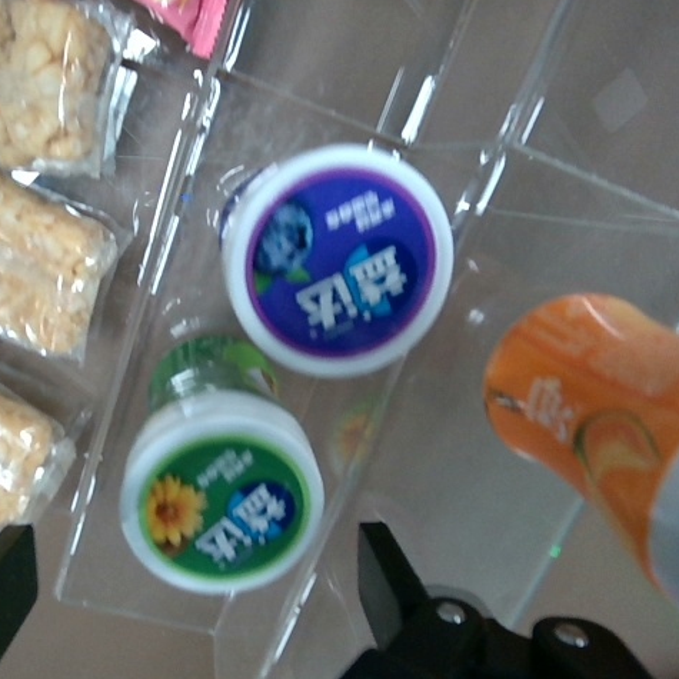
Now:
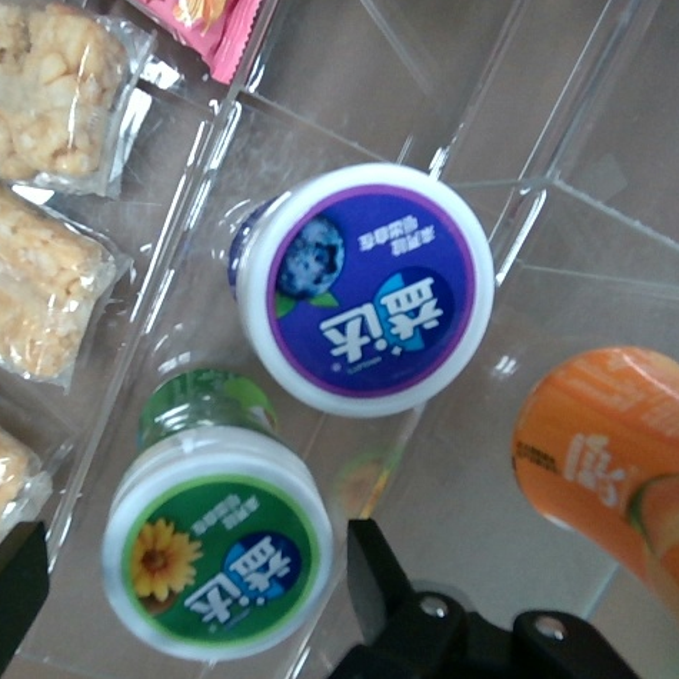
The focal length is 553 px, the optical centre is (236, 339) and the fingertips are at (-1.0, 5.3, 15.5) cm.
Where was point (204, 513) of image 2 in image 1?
[206, 467]
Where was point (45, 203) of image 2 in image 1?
[44, 186]
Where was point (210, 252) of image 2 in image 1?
[203, 225]
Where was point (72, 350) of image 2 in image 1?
[83, 326]
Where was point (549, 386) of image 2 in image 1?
[514, 336]
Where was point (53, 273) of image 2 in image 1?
[59, 256]
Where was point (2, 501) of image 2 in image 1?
[31, 467]
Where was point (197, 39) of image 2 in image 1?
[175, 17]
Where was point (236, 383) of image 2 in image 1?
[235, 348]
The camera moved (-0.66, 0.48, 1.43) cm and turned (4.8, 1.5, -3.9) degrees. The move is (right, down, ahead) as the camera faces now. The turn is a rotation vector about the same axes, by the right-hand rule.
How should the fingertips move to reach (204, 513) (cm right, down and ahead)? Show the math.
Same point in image 1: (206, 467)
Lens distortion: small
Corrected for the turn = (206, 467) rotated by (-4.8, -1.5, 3.9) degrees = (180, 514)
Parallax in x = 180 - 204 = -24 px
Pixels from centre = 180 - 236 = -56 px
Depth = (focal length * move right - pixels from centre * move ahead) / parallax = (553 * (-0.66) - (-56) * 1.43) / (-24) = (-364.98 - (-80.08)) / (-24) = -284.9 / (-24) = 11.9 cm
Right of the camera = (x - centre x) * depth / focal length = (204 - 236) * 11.9 / 553 = -0.7 cm
Down from the camera = (y - centre y) * depth / focal length = (513 - 339) * 11.9 / 553 = 3.7 cm
From the fingertips = (right, down, depth) - fingertips = (-0.7, 3.7, 11.9) - (-1.0, 5.3, 15.5) = (0.3, -1.6, -3.6) cm
Between the fingers? no
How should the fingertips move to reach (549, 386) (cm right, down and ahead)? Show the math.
Same point in image 1: (514, 336)
Lens distortion: small
Corrected for the turn = (514, 336) rotated by (-4.8, -1.5, 3.9) degrees = (495, 400)
Parallax in x = 495 - 549 = -54 px
Pixels from centre = 495 - 236 = 259 px
Depth = (focal length * move right - pixels from centre * move ahead) / parallax = (553 * (-0.66) - 259 * 1.43) / (-54) = (-364.98 - 370.37) / (-54) = -735.35 / (-54) = 13.6 cm
Right of the camera = (x - centre x) * depth / focal length = (549 - 236) * 13.6 / 553 = 7.7 cm
Down from the camera = (y - centre y) * depth / focal length = (386 - 339) * 13.6 / 553 = 1.2 cm
From the fingertips = (right, down, depth) - fingertips = (7.7, 1.2, 13.6) - (-1.0, 5.3, 15.5) = (8.7, -4.1, -1.9) cm
Between the fingers? no
